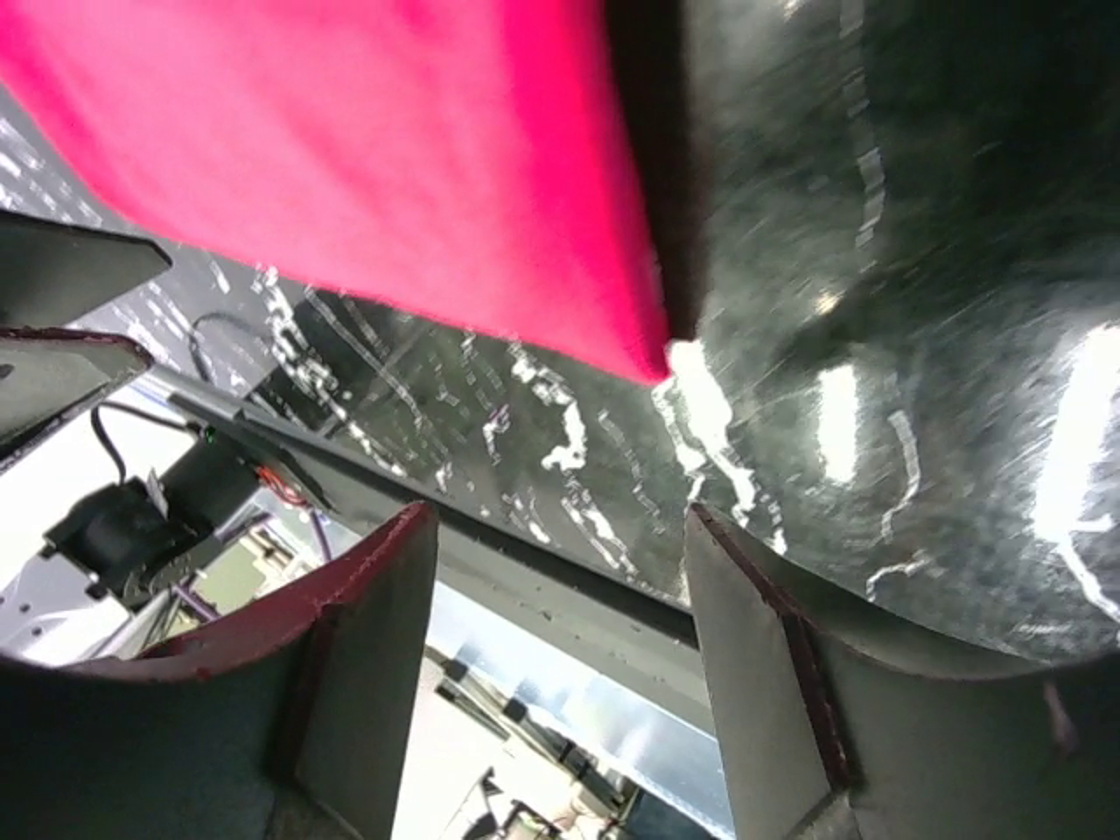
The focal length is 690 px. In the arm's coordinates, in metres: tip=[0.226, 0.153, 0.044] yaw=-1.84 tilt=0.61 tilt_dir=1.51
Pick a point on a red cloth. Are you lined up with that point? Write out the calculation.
Red cloth: at (422, 156)
Where the gripper would land if lowered vertically: (654, 390)
Error right in the picture ≈ -0.042 m
Error up in the picture ≈ 0.062 m
Picture right, in the arm's axes = (cos(yaw), sin(yaw)) = (cos(-1.84), sin(-1.84)) = (-0.266, -0.964)
Picture up, in the arm's axes = (-sin(yaw), cos(yaw)) = (0.964, -0.266)
Move = error right × picture right + error up × picture up = -0.042 × (-0.266, -0.964) + 0.062 × (0.964, -0.266) = (0.071, 0.024) m
New position = tip + move = (0.226, 0.153) + (0.071, 0.024) = (0.297, 0.177) m
Distance to move = √(0.071² + 0.024²) = 0.075 m
Lined up (within 0.02 m)? 0.075 ≥ 0.02, so no
